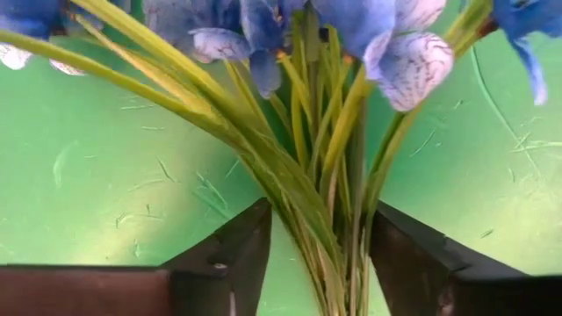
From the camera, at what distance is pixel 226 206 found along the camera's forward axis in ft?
0.389

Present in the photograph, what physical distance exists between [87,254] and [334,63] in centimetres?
13.1

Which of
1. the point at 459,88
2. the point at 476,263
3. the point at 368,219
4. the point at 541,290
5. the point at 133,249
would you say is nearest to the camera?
the point at 541,290

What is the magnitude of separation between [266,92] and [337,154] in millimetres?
29

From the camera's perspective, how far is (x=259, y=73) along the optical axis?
82 millimetres

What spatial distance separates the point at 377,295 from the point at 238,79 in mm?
79

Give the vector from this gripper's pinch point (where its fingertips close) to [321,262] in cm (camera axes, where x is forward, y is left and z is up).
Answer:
(-0.9, -0.3, -1.7)

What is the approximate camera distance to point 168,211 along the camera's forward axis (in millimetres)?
119

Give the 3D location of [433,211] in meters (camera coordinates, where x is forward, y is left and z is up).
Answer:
(0.119, -0.063, -0.021)

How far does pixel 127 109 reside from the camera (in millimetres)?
107

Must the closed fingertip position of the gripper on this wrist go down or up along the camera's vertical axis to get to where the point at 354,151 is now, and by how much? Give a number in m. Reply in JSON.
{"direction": "up", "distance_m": 0.022}

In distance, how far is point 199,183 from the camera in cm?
11.5

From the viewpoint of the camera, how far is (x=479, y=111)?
4.22 inches

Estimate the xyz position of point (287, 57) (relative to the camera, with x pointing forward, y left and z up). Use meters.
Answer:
(0.083, -0.001, 0.030)

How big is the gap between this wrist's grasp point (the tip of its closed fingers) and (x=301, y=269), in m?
0.034

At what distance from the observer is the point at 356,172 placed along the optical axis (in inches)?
3.77

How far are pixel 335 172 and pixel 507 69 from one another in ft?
0.247

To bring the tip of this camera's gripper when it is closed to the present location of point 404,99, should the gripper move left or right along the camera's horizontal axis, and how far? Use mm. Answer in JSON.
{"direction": "right", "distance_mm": 20}

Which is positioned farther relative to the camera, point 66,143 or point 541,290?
point 66,143

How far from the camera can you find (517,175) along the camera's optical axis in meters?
0.115

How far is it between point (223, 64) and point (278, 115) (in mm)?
25

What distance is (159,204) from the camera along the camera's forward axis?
0.389ft

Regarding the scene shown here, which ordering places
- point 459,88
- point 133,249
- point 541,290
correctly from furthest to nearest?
point 133,249 → point 459,88 → point 541,290

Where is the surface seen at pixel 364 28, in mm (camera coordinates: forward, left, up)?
(64, -18, 30)

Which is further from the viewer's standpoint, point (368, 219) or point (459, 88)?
point (459, 88)

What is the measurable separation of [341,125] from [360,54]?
0.081 ft

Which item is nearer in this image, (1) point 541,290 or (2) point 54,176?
(1) point 541,290
